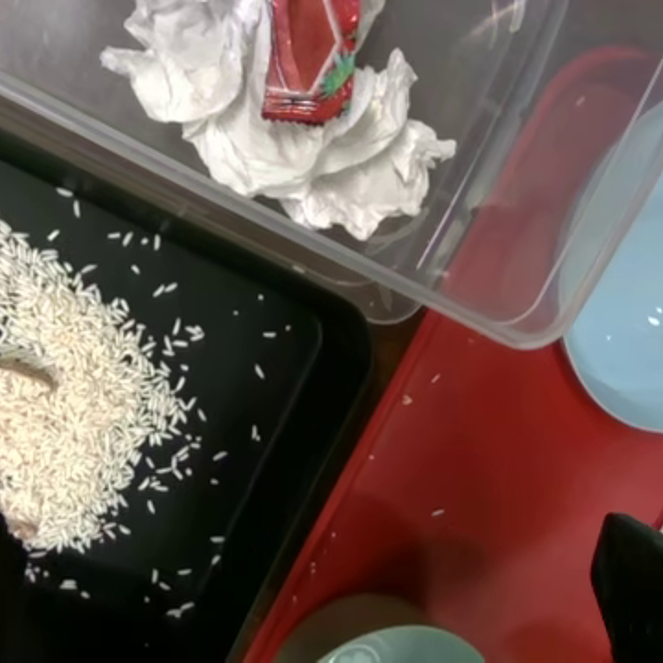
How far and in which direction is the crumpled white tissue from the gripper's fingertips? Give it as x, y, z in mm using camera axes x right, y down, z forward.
(-13, -105, 123)
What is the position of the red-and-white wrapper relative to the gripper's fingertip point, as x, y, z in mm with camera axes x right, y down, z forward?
(2, -132, 115)
